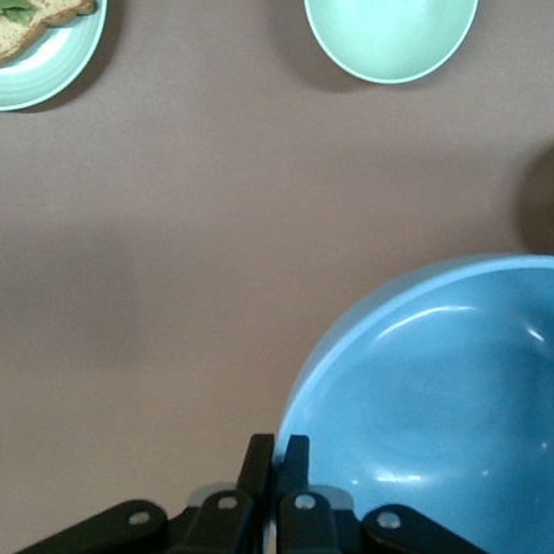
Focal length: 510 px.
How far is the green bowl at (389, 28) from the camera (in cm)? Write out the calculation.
True size ≈ 12.3 cm
Opposite edges: (312, 28), (468, 28)
Apparent size = 468 - 312 = 156 px
Distance = focal length × true size / apparent size = 510 × 12.3 / 156 = 40.2 cm
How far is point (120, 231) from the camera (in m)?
0.472
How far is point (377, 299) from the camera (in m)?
0.139
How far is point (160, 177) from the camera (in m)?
0.460
